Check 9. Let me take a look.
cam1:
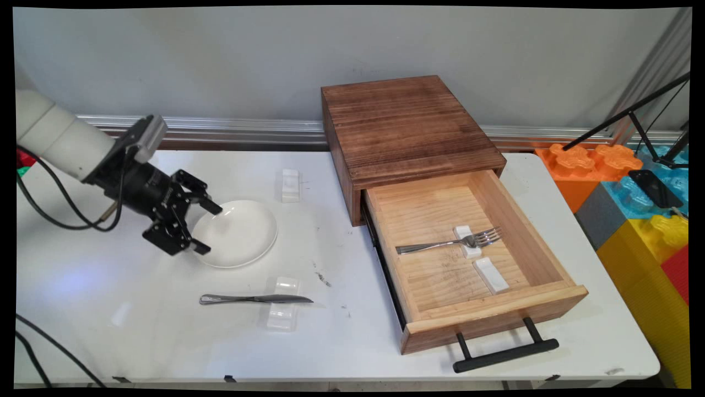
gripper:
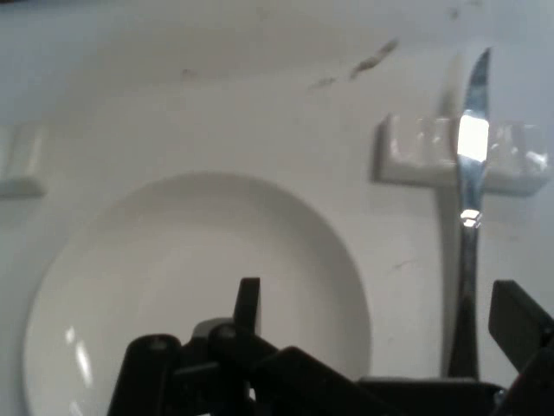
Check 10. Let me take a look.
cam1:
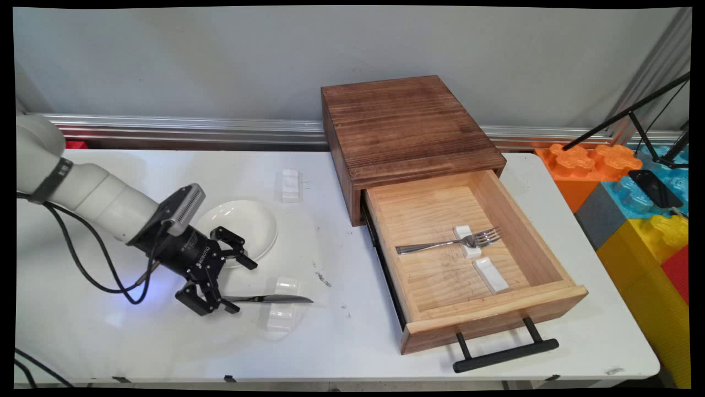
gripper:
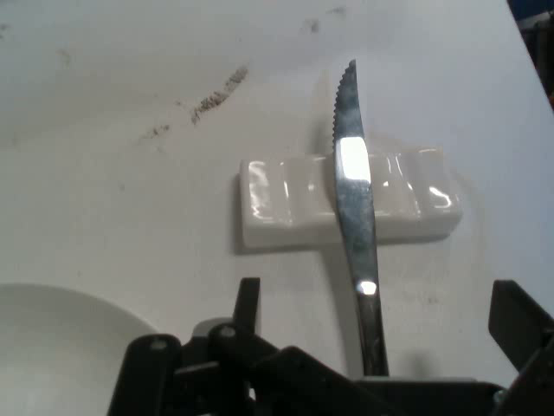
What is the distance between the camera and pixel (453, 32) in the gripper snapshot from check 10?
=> 32.4 cm.
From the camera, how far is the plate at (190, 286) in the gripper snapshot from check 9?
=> 31.3 cm.
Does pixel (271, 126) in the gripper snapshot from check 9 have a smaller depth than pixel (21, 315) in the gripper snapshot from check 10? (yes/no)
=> No.
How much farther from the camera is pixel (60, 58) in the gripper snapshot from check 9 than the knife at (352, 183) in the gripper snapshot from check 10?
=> 11.9 cm.
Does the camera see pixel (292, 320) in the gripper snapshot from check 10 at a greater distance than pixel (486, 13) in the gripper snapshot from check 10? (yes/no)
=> No.
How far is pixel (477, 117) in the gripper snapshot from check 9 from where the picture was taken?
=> 36.0 cm.
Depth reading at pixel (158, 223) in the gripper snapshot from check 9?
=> 31.5 cm.
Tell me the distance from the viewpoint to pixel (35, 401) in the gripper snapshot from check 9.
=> 26.0 cm.
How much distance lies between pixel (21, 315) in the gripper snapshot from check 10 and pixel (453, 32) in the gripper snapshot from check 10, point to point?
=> 28.2 cm.
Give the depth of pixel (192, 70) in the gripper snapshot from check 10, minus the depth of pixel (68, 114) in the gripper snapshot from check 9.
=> -5.3 cm.
